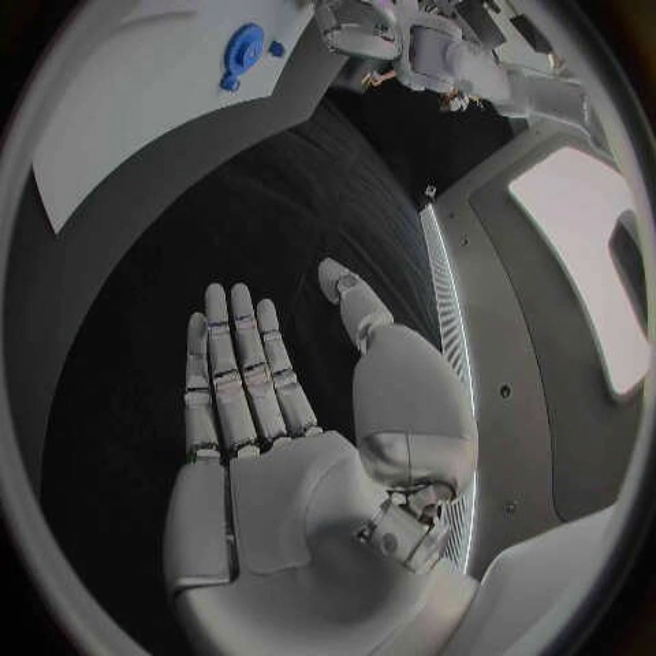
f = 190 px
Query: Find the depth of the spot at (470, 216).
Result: About 158.6 cm
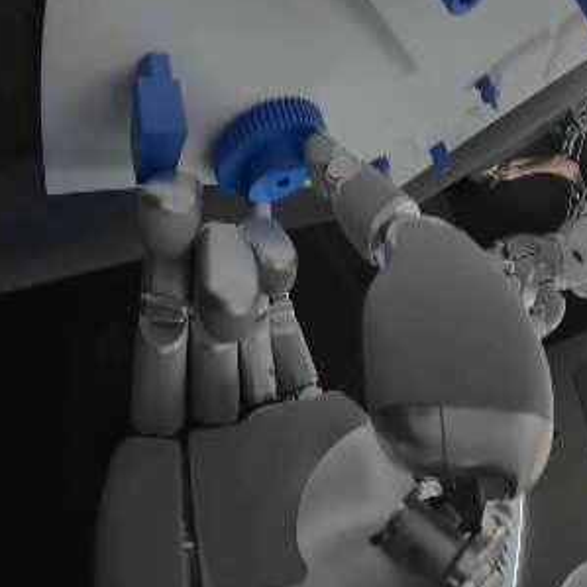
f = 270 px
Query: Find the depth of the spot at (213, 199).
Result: About 17.8 cm
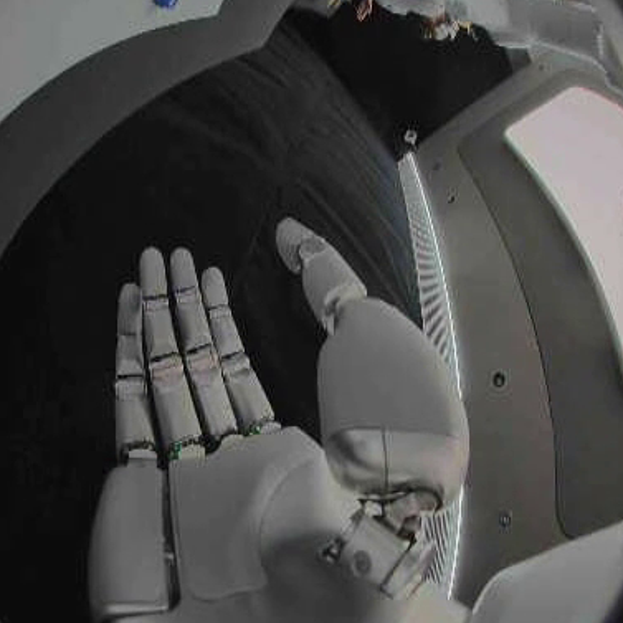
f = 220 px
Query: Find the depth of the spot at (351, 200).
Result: About 122.7 cm
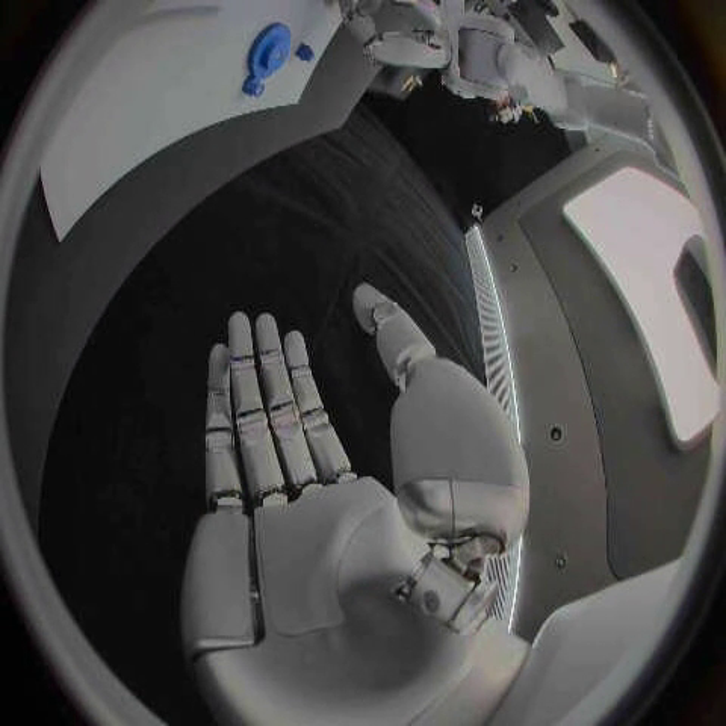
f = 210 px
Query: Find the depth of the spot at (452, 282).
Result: About 150.3 cm
